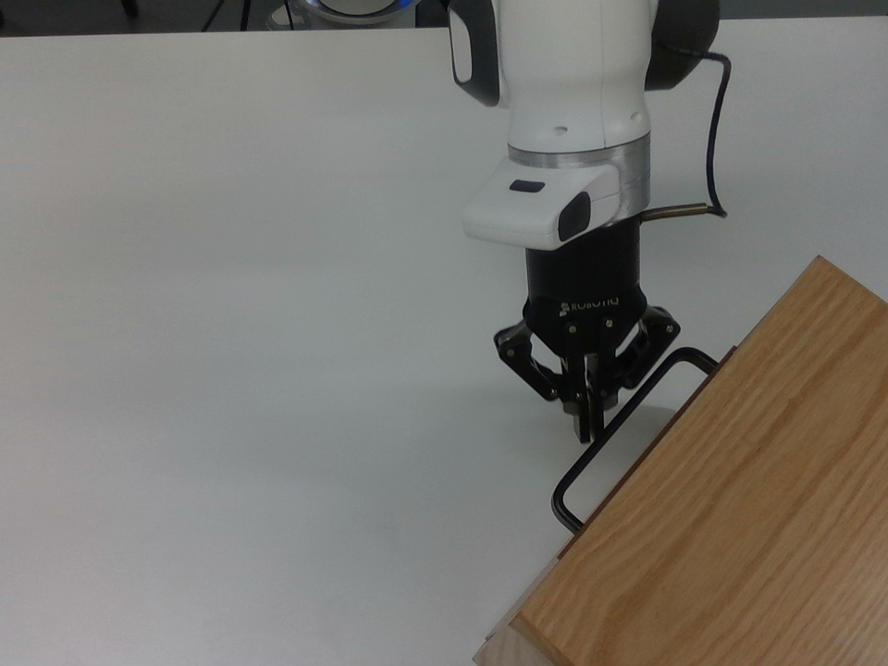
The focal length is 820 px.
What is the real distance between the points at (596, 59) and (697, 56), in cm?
14.7
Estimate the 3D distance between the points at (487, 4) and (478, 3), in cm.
0.8
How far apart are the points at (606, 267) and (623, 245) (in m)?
0.018
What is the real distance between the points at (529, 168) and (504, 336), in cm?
13.2
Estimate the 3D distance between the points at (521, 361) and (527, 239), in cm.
12.8
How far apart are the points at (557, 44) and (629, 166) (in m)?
0.085
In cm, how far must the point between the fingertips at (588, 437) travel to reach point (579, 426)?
1.9
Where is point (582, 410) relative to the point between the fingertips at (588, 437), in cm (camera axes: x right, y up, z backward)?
-0.9, 2.2, 2.4
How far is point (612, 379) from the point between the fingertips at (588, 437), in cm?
5.8
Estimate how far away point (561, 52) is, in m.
0.455
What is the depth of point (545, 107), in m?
0.477
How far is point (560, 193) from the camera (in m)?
0.467
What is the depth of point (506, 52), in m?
0.481
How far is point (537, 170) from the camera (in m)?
0.488
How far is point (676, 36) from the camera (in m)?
0.543
